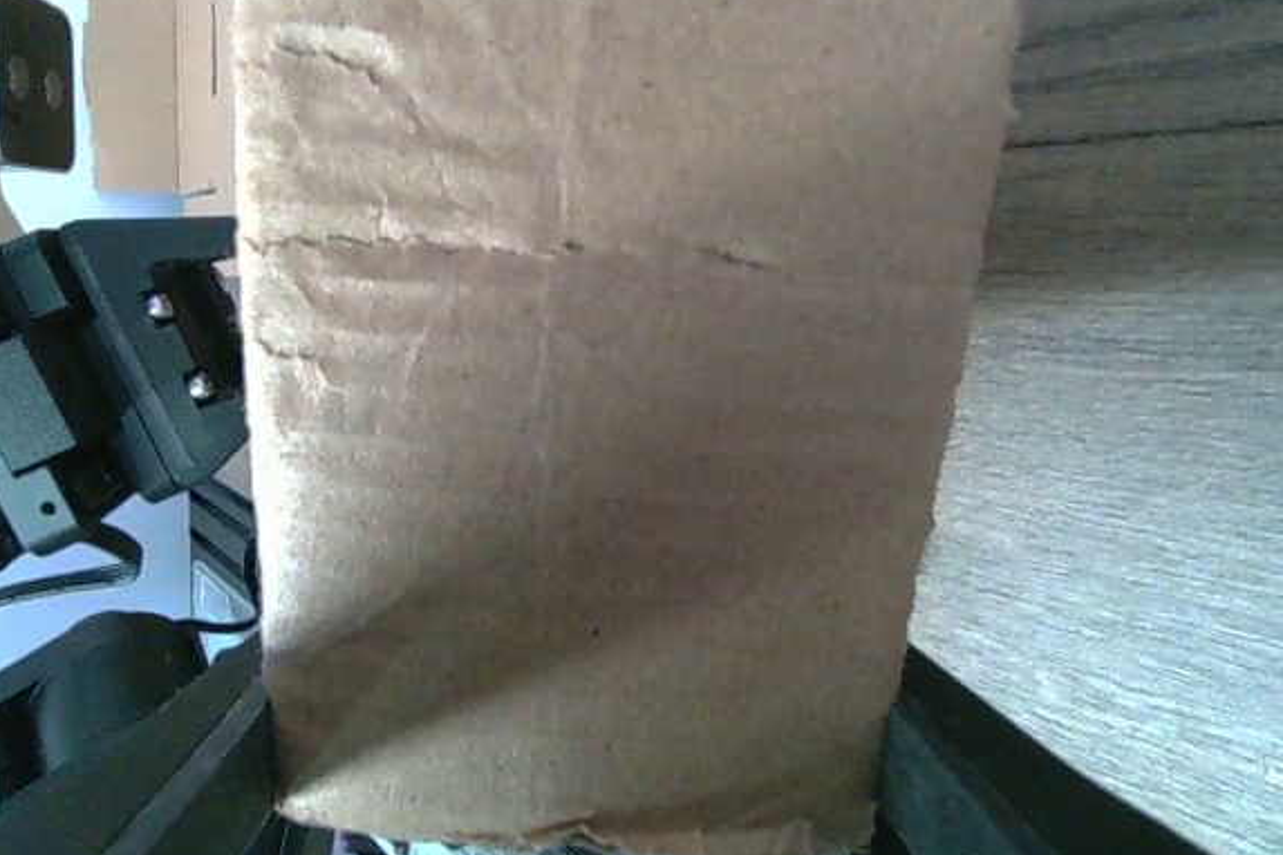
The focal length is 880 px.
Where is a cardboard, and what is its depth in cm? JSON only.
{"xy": [623, 99], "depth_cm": 6.3}
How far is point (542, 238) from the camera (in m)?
0.07
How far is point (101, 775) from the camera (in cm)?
5.9
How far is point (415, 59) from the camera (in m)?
0.06
